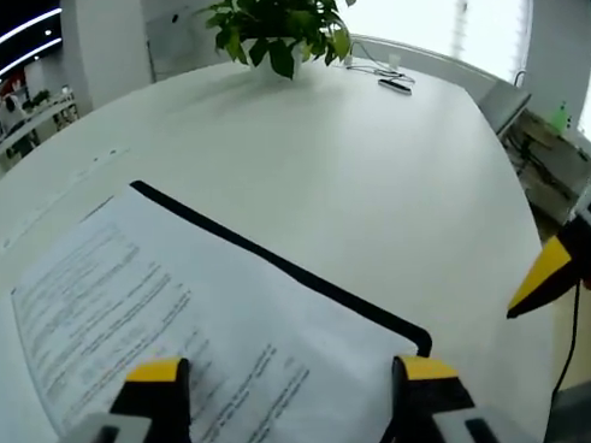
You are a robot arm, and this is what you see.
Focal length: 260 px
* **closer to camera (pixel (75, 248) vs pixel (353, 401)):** pixel (353, 401)
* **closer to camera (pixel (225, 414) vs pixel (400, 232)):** pixel (225, 414)
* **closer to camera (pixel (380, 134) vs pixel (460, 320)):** pixel (460, 320)
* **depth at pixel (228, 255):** 167 mm
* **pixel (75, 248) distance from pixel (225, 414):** 197 mm
